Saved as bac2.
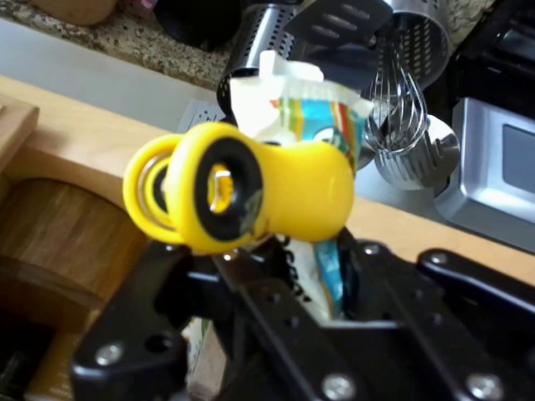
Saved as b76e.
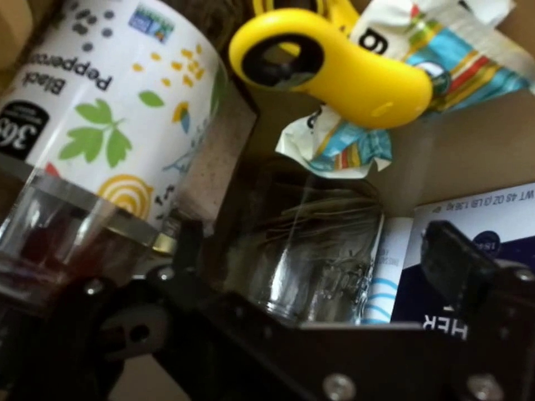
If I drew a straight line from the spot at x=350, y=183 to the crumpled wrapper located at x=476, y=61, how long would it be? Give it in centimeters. Straight line: 13.9 centimetres.
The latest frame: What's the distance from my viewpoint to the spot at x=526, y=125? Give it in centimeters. I'd estimate 17.2 centimetres.
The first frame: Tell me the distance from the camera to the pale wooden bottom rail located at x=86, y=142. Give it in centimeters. Its depth is about 22.1 centimetres.
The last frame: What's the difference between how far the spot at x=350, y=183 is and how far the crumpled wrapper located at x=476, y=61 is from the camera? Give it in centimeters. It's 13.4 centimetres deeper.
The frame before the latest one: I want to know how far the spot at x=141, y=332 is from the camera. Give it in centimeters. 8.9 centimetres, roughly.
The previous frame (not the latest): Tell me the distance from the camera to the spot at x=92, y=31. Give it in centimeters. About 67.0 centimetres from the camera.
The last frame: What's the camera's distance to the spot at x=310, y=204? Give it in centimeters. Close to 26.7 centimetres.
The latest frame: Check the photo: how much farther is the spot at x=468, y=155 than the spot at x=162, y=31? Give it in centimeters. 7.3 centimetres behind.
